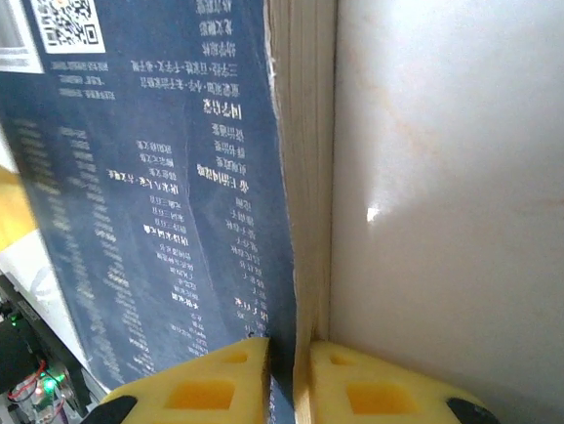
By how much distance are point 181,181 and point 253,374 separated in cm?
4.3

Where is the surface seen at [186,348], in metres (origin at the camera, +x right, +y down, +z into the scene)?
(-0.028, 0.041, 0.114)

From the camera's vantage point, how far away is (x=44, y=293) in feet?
0.99

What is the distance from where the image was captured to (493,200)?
5.5cm

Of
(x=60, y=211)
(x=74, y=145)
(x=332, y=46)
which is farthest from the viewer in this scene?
(x=60, y=211)

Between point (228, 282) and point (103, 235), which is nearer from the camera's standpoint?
point (228, 282)

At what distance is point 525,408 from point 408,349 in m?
0.02

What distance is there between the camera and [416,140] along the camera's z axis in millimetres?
60

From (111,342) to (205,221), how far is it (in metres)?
0.09

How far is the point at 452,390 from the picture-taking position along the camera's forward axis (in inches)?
2.58

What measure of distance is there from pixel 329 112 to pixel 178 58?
0.099 ft

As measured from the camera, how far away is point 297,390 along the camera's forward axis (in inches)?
3.33

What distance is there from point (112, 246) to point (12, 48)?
6.1cm

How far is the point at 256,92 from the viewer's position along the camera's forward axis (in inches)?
2.53

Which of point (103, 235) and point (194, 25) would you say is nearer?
point (194, 25)

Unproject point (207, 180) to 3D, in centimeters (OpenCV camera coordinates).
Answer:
(-1.6, -0.7, 8.0)

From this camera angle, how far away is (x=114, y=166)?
0.325 ft

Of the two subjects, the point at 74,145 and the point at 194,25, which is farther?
the point at 74,145

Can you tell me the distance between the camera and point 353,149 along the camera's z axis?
68 mm

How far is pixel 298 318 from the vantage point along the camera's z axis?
2.97 inches

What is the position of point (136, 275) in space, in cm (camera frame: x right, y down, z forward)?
(-4.4, 1.9, 11.5)

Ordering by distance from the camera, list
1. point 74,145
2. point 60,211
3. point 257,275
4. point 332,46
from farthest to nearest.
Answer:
point 60,211 > point 74,145 > point 257,275 > point 332,46

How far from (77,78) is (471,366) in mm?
106
